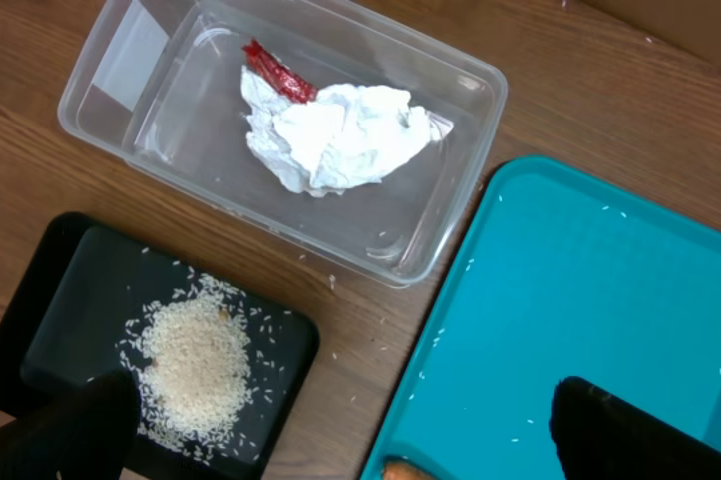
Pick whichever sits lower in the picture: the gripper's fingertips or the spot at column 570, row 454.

The spot at column 570, row 454

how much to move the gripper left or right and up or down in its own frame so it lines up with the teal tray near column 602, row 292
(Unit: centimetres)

Right 25.0cm, then down 15.9cm

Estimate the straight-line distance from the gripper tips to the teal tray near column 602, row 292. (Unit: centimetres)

About 41.3cm

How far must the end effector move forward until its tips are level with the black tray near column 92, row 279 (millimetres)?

About 292mm

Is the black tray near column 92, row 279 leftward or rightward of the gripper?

Left

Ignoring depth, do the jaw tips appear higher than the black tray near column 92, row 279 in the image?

No

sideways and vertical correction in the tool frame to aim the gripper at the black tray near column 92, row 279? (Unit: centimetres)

Left 25.0cm, then down 14.8cm

